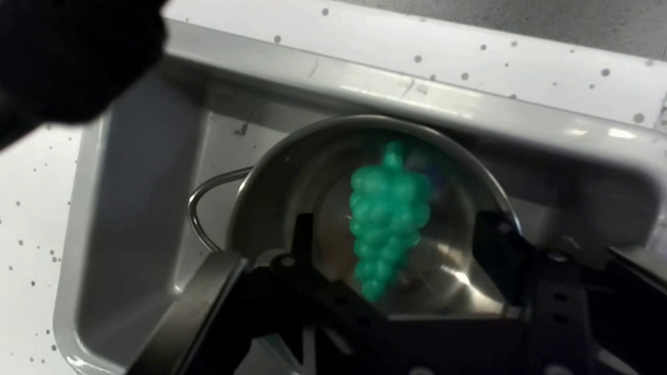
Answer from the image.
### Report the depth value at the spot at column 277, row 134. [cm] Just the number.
20.8

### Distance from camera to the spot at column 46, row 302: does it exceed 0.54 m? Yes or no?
no

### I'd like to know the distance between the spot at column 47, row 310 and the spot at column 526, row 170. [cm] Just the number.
27.8

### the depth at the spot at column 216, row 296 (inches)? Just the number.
4.0

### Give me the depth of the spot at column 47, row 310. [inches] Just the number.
9.1

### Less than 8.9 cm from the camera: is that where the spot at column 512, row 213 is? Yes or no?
no

